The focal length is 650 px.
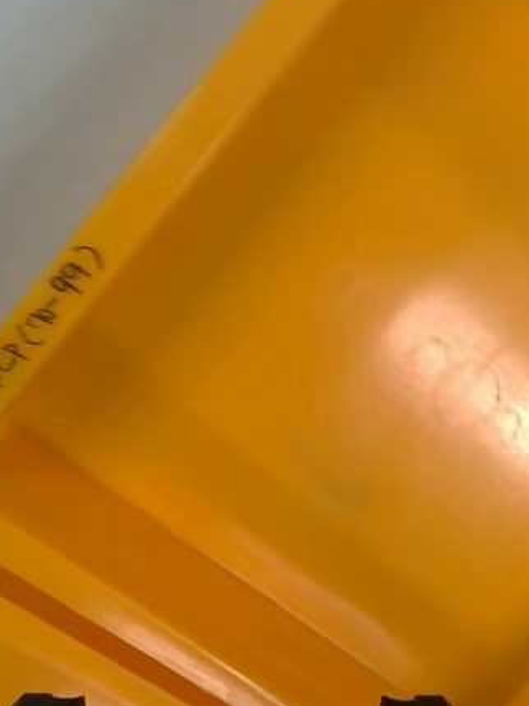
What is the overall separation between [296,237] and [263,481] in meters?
0.11

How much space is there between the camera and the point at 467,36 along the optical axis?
26.4 centimetres

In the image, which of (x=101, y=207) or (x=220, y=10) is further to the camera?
(x=220, y=10)

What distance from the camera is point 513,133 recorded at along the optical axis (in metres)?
0.28

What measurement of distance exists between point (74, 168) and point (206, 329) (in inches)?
3.16

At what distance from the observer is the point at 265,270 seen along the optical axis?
269 millimetres

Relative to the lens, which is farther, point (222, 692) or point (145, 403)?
point (145, 403)

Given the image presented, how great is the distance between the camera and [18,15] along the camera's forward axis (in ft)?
0.77

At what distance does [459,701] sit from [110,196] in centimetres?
31.7

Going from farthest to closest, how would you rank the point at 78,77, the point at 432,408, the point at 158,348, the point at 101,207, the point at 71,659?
the point at 432,408, the point at 158,348, the point at 78,77, the point at 71,659, the point at 101,207

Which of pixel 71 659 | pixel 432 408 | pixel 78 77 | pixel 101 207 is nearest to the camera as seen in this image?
pixel 101 207

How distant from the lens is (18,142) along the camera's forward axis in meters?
0.24

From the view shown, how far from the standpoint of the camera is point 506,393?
301mm

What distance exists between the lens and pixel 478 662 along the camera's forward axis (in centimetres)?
33.6

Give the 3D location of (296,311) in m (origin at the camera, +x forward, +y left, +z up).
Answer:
(0.275, -0.013, 0.017)

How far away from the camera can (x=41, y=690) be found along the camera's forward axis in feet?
0.96

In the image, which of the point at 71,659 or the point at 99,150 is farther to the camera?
the point at 99,150

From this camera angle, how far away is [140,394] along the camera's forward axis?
271 millimetres

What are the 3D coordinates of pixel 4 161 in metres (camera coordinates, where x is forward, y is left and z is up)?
(0.244, 0.098, 0.072)

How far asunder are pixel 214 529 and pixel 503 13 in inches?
9.57

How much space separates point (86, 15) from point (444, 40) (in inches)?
5.35

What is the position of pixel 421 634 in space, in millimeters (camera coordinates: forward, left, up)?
(325, -80, -144)

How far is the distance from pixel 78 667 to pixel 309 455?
5.09 inches
